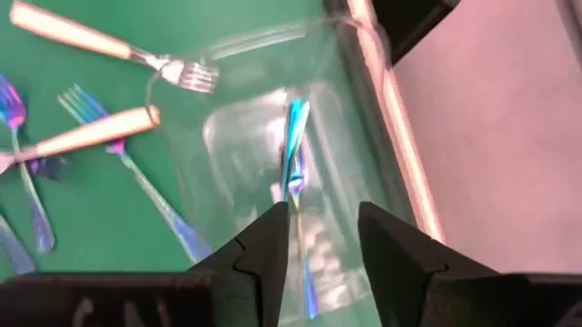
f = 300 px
**Would the gripper fingertips overshoot the tan-handled fork near x=195, y=76 given a forward move of 40 cm? Return JSON.**
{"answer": true}

**in this photo, which way does the blue-handled fork near x=79, y=104 have to slide to end up at the tan-handled fork near x=195, y=76: right or left? Return JSON.**
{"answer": "right"}

